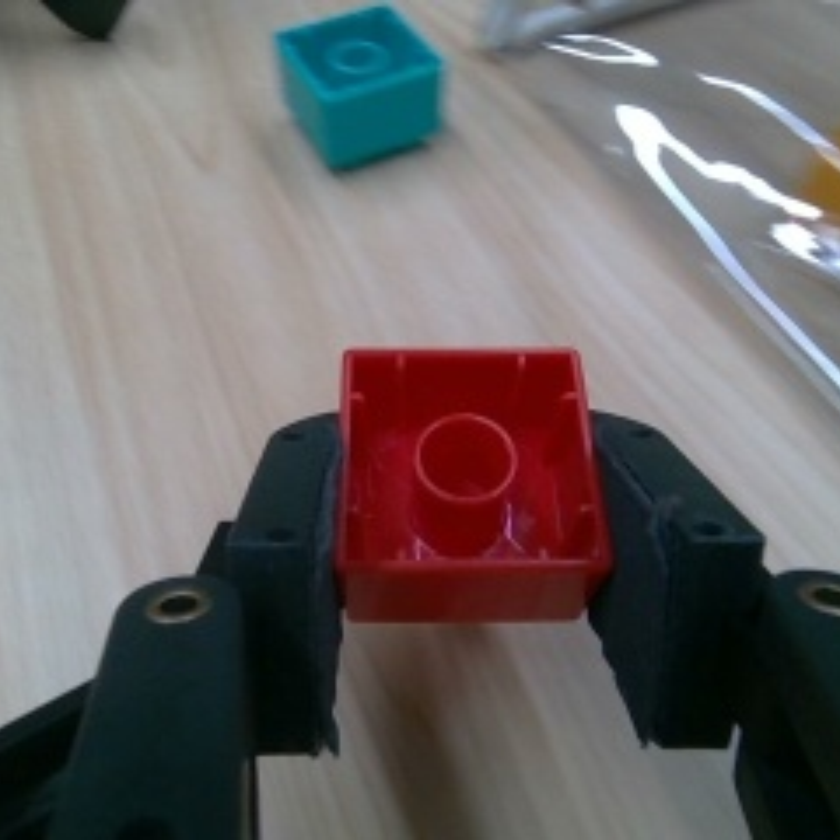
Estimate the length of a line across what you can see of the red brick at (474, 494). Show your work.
True span ≈ 3.6 cm
Edges: (474, 351), (474, 621)
Span in pixels = 621 − 351 = 270 px
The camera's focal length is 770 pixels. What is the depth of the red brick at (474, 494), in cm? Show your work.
Depth = focal length × true span ÷ span in pixels = 770 × 3.6 ÷ 270 = 10.3 cm
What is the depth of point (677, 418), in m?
0.15
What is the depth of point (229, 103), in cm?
20.8
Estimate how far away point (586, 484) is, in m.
0.09
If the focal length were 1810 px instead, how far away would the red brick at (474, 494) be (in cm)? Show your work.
Depth = focal length × true span ÷ span in pixels = 1810 × 3.6 ÷ 270 = 24.1 cm
